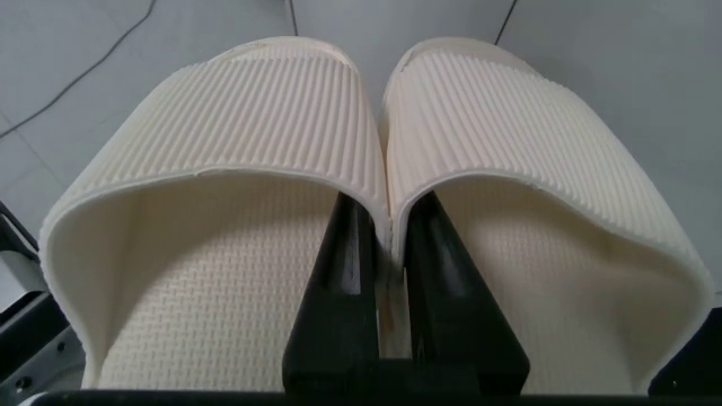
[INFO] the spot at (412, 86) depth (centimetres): 14.0
